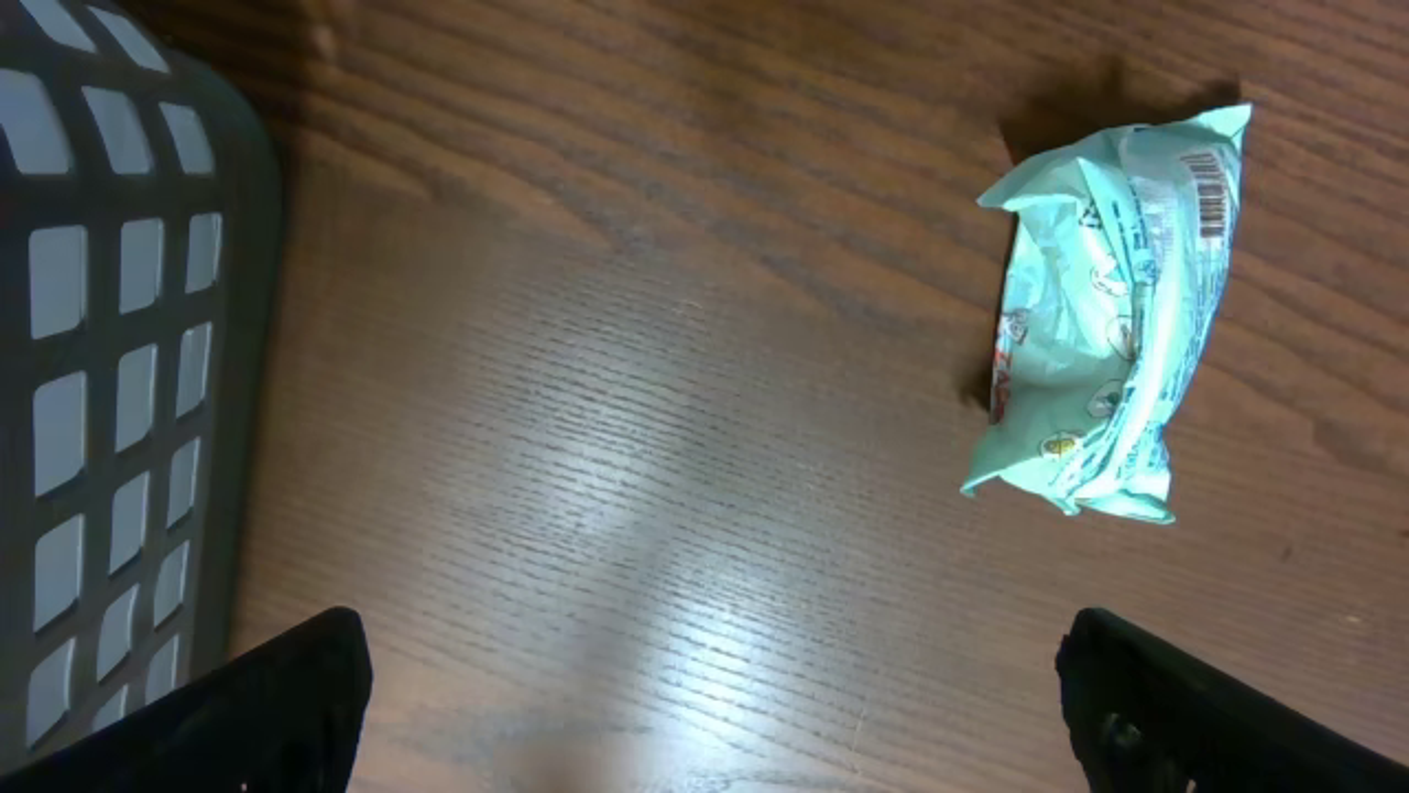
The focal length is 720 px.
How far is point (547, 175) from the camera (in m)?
0.23
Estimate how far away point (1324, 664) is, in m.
0.26
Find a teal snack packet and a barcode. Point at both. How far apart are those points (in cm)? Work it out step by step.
Teal snack packet: at (1123, 199), depth ≈ 18.2 cm
Barcode: at (1200, 164), depth ≈ 19.0 cm
Offset across the image ≈ 2.8 cm
Depth offset = 19.0 - 18.2 = 0.8 cm
Straight-line distance = √(offset across the image² + depth offset²) = √(2.8² + 0.8²) = 2.9 cm
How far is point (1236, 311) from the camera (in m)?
0.23
